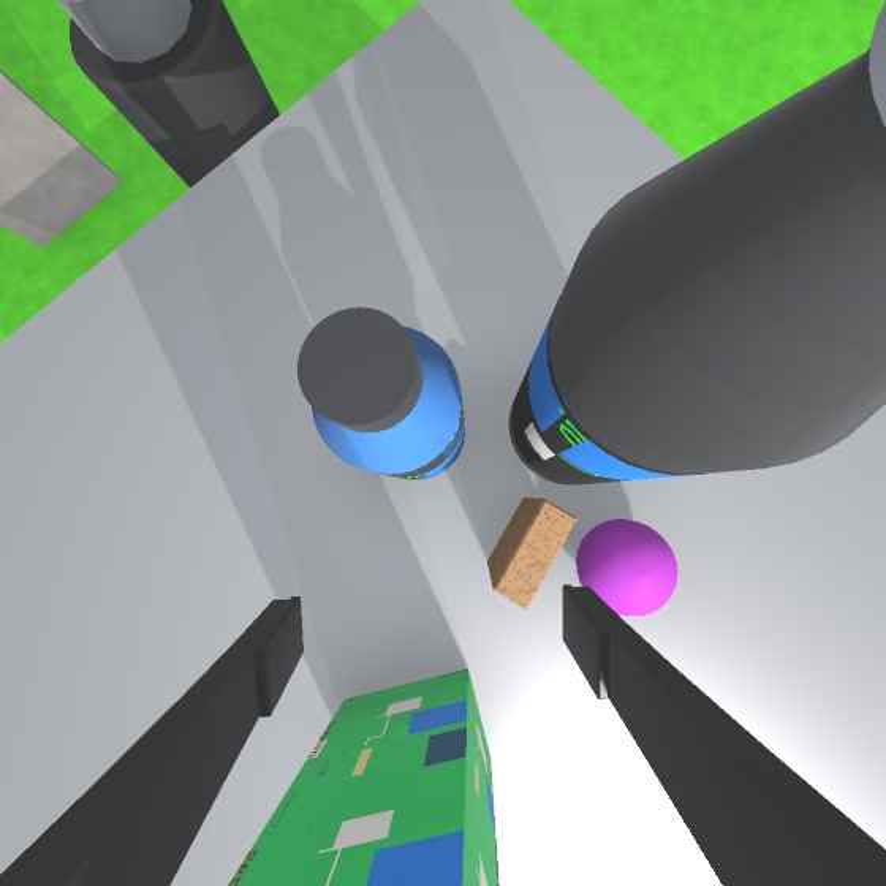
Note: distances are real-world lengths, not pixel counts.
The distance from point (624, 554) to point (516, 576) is 50 millimeters.
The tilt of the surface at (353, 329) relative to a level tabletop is 0°.
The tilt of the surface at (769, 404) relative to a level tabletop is 65°.
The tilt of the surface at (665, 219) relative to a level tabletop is 66°.
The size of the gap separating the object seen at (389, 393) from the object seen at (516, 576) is 38 millimeters.
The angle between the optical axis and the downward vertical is 8°.
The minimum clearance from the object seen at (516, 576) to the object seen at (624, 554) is 17 millimeters.
